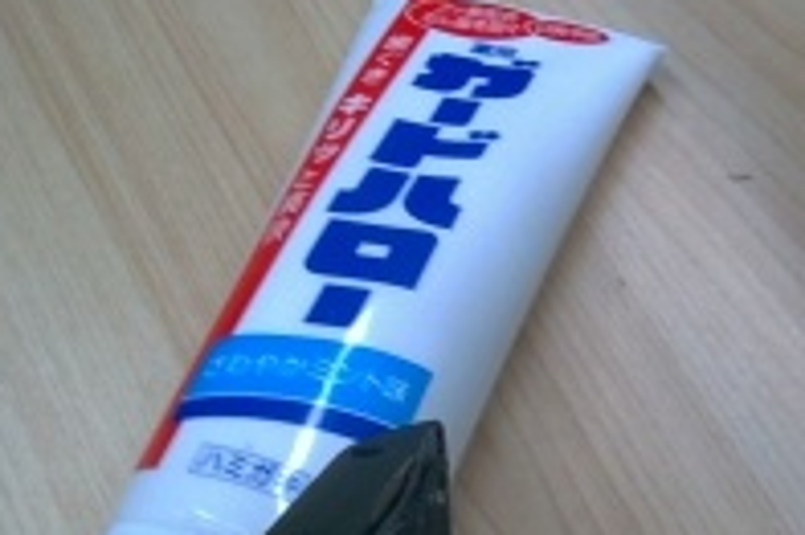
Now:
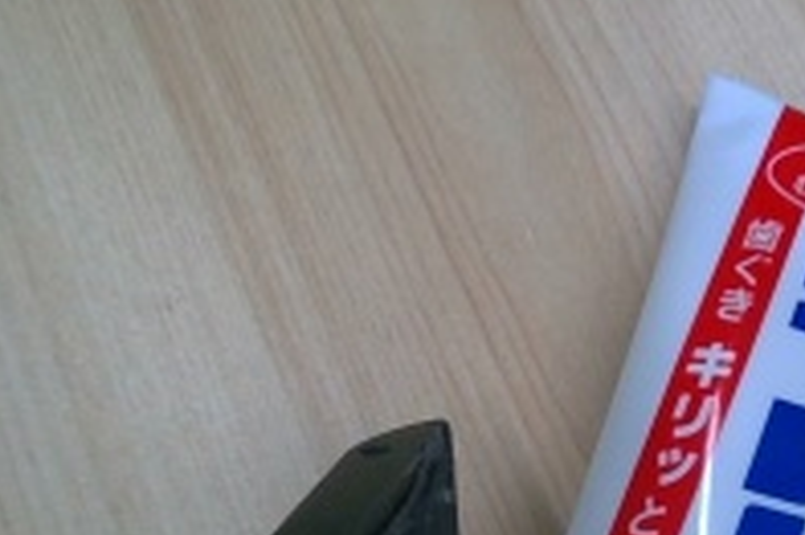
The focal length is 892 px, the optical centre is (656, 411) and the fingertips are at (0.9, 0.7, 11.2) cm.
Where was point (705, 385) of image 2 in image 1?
[349, 113]
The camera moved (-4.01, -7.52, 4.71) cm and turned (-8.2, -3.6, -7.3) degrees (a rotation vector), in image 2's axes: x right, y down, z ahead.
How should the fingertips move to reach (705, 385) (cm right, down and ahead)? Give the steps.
In image 1: (349, 113)
Lens distortion: small
With the camera's turn undone = (349, 113) rotated by (8.2, 3.6, 7.3) degrees = (443, -65)
Disparity in y = -65 - 385 = -450 px
Pixels from centre = -65 - 411 = -476 px
Depth = (focal length * move down - pixels from centre * move ahead) / disparity = (892 * (-7.52) - (-476) * 4.71) / (-450) = (-6707.84 - (-2241.96)) / (-450) = -4465.88 / (-450) = 9.9 cm
Right of the camera = (x - centre x) * depth / focal length = (705 - 656) * 9.9 / 892 = 0.5 cm
Down from the camera = (y - centre y) * depth / focal length = (385 - 411) * 9.9 / 892 = -0.3 cm
Offset = (right, down, depth) - fingertips = (0.5, -0.3, 9.9) - (0.9, 0.7, 11.2) = (-0.4, -1.0, -1.3) cm
Between the fingers? maybe
